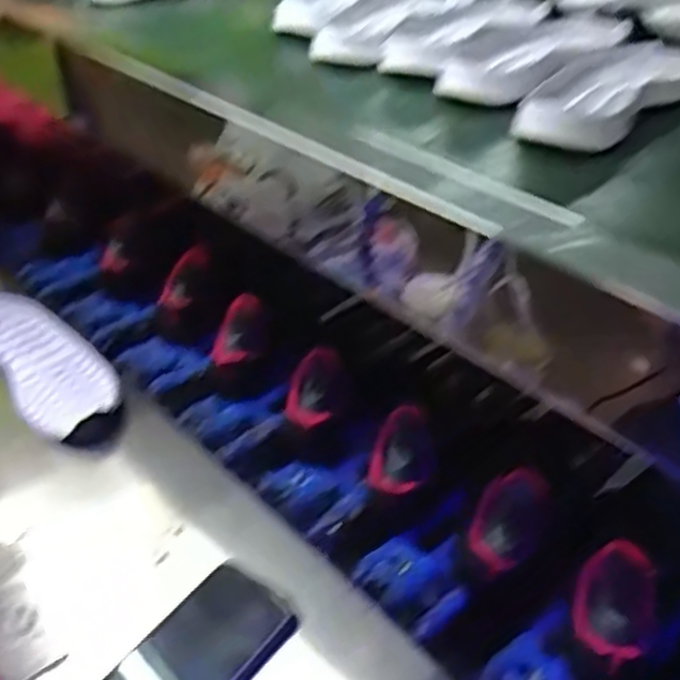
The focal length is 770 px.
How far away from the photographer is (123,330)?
41.59 inches

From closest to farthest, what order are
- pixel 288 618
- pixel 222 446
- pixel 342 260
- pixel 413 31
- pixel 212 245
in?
pixel 288 618
pixel 413 31
pixel 222 446
pixel 212 245
pixel 342 260

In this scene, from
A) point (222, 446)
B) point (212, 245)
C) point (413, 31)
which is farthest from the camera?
point (212, 245)

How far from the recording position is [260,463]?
0.792 m

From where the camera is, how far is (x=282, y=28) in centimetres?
75.1

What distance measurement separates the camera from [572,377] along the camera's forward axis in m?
0.996

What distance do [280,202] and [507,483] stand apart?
640 mm

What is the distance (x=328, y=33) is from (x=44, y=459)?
0.871 metres

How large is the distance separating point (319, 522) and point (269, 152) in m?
0.588

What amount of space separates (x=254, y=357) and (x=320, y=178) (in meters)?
0.357

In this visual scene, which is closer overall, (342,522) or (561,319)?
(342,522)

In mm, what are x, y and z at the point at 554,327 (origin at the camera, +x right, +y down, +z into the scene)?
(280, -17, 1007)

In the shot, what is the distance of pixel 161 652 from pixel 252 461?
248 mm

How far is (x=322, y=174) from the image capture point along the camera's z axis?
1.114 metres

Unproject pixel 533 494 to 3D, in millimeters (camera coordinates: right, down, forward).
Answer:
(165, 132, 654)

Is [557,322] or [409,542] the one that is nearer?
[409,542]

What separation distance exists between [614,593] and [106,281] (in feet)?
2.482

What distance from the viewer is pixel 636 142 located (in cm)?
51.4

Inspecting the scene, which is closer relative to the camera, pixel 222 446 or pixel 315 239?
pixel 222 446

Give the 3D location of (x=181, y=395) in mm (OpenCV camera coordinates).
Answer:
(-189, 67, 921)

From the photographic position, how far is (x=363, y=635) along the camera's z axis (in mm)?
618

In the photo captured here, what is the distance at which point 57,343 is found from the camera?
3.054 ft

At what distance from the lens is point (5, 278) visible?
3.684ft
